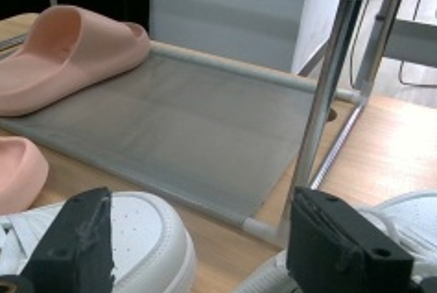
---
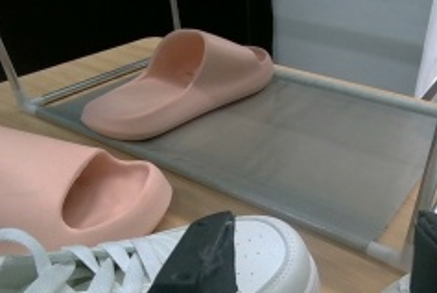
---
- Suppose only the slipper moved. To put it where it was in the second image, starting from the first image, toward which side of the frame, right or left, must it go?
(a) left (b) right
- (b)
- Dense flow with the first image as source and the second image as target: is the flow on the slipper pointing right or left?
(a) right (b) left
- (a)
